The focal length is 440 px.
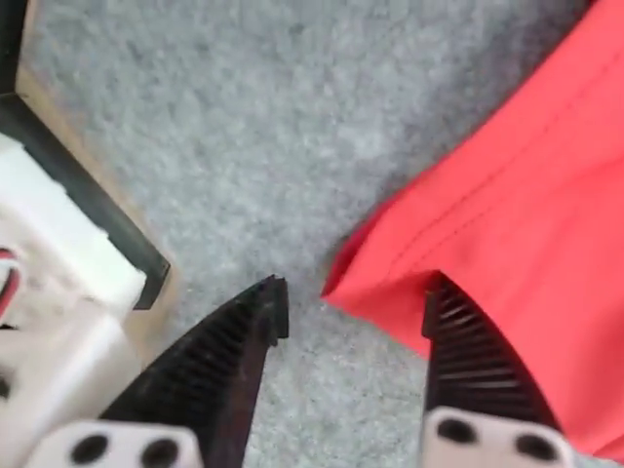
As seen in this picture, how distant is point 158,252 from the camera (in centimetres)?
12.2

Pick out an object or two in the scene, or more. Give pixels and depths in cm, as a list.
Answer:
- red shirt (507, 224): 11.4 cm

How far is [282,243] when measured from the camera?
4.70 inches

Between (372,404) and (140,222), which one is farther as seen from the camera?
(372,404)

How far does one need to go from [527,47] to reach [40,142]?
11.4cm

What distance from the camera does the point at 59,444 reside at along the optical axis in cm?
7.1

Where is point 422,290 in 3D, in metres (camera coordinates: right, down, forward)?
(0.032, 0.017, 0.122)

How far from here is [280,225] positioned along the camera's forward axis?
0.383 ft

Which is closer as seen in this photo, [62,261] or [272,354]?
[62,261]

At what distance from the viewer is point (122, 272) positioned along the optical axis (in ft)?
0.39

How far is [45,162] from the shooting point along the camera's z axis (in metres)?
0.11

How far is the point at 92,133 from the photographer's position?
107 mm

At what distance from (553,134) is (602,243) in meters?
0.04

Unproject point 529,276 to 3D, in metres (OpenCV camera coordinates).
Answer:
(0.060, 0.013, 0.120)

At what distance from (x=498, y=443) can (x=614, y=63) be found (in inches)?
3.20

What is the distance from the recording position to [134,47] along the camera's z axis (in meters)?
0.10

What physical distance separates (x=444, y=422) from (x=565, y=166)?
0.07 m
